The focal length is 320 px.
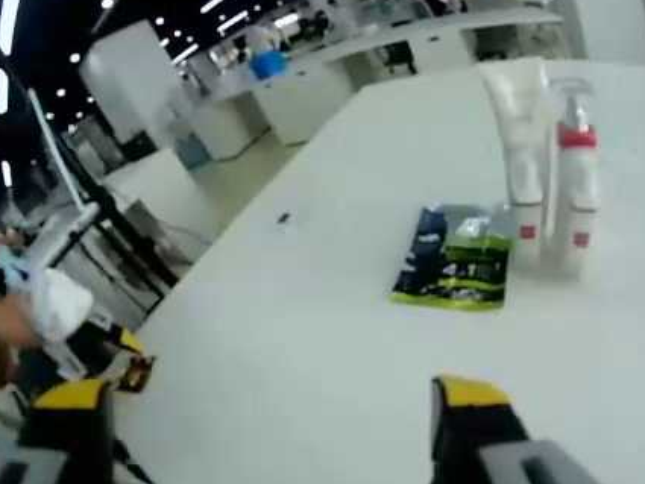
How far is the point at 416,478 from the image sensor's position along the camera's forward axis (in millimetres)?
170

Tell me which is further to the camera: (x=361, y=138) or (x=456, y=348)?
(x=361, y=138)

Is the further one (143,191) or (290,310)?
(143,191)

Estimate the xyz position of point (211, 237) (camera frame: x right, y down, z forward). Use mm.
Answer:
(-764, -32, 2107)

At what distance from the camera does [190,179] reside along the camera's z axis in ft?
6.322

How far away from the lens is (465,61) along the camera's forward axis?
1.759 m

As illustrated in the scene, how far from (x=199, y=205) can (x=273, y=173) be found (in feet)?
2.790

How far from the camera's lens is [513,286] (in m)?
0.259

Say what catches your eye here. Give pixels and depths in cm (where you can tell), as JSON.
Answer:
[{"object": "tall white tube", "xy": [521, 140], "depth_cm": 21.3}, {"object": "white pump bottle", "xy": [572, 193]}, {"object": "white table", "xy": [289, 383], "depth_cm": 27.6}]

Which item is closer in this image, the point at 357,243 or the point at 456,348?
the point at 456,348

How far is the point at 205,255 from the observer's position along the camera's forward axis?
1.727 ft

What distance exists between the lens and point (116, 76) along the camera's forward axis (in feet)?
10.195

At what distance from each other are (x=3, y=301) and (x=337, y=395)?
0.386 m

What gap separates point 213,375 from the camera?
31.2cm

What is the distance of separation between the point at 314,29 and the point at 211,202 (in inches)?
146.48

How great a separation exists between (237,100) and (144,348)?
3.510 meters

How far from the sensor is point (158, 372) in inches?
13.39

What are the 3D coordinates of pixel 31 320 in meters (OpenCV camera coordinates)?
(-0.300, 0.086, 0.219)
